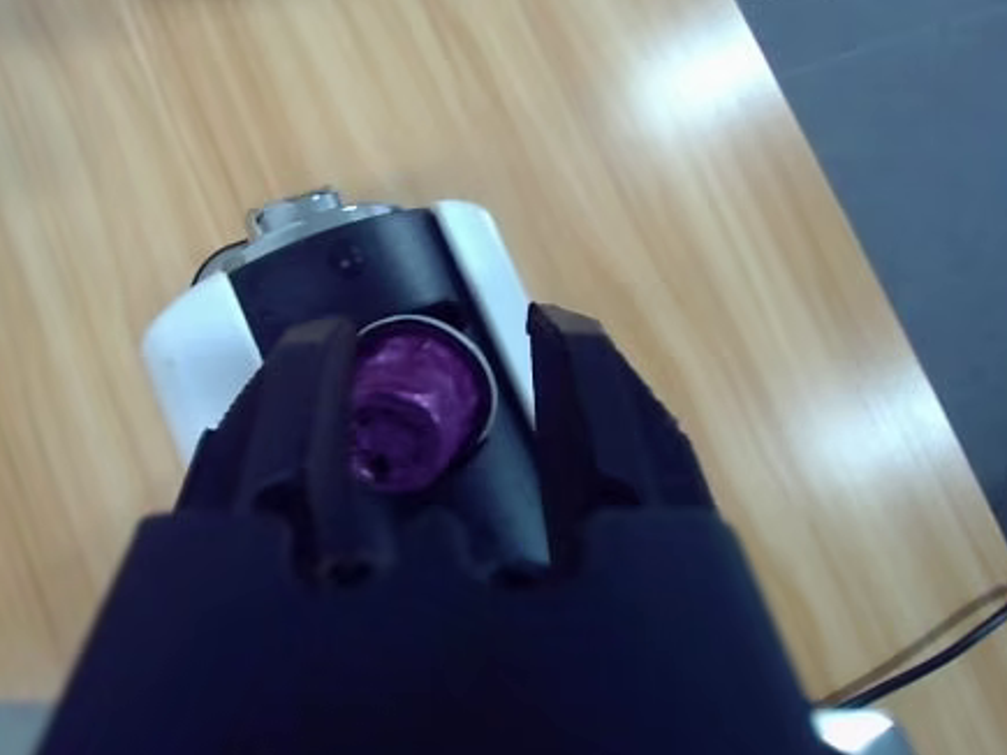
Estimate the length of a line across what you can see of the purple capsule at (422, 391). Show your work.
Real size ≈ 3.7 cm
Edge pixels: (420, 490), (425, 319)
Size in the image = sqrt((425 - 420)^2 + (490 - 319)^2) = 171 px
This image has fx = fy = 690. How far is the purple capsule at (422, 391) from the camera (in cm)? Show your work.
Depth = focal length * real size / size in the image = 690 * 3.7 / 171 = 14.9 cm
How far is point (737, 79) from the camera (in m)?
0.45
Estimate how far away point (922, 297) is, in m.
1.35
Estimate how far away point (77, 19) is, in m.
0.37
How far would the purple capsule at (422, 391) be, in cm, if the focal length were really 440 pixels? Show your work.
Depth = focal length * real size / size in the image = 440 * 3.7 / 171 = 9.5 cm
